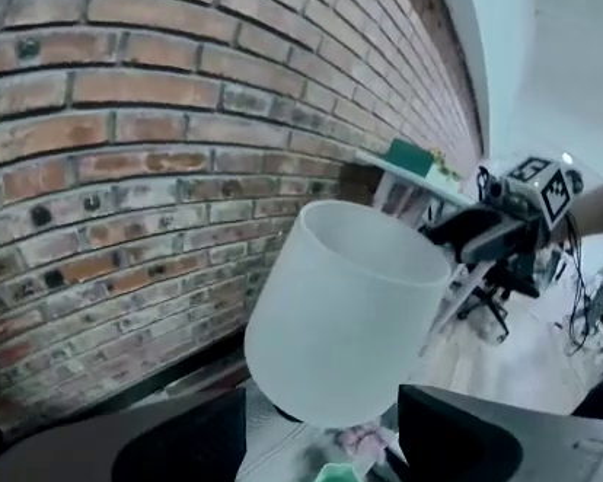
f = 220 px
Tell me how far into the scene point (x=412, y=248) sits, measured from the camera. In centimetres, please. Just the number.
23.8
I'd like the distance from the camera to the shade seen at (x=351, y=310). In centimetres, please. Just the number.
15.7
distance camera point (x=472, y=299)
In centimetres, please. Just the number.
155.7
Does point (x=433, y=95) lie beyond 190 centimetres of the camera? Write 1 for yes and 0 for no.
0
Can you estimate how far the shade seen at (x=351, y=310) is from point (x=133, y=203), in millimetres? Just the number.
416
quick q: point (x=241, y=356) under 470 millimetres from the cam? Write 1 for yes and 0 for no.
0
